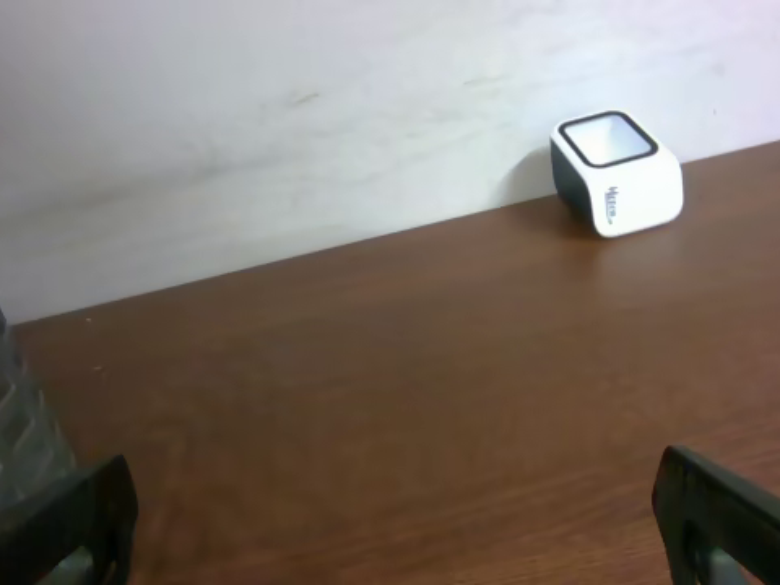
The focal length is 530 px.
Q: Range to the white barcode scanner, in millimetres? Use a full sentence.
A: Along the camera's viewing axis, the white barcode scanner is 484 mm out.
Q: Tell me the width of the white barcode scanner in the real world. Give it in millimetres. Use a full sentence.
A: For the white barcode scanner, the width is 112 mm.
